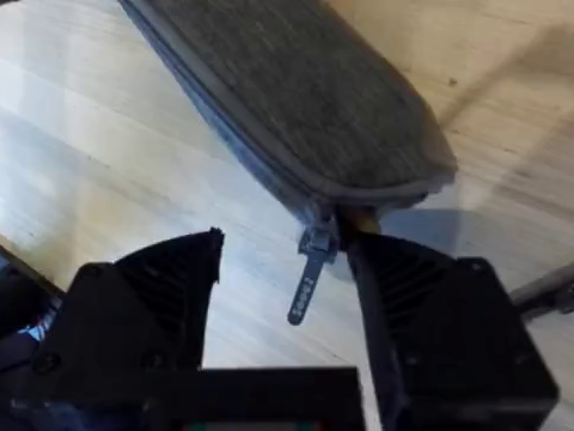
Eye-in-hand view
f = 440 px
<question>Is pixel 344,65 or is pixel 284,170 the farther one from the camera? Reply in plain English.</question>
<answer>Pixel 344,65 is further.</answer>
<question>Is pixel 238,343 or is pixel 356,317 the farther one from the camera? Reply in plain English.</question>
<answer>Pixel 238,343 is further.</answer>
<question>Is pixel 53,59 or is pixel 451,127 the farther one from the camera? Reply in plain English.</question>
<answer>Pixel 53,59 is further.</answer>
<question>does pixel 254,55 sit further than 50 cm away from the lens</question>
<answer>no</answer>
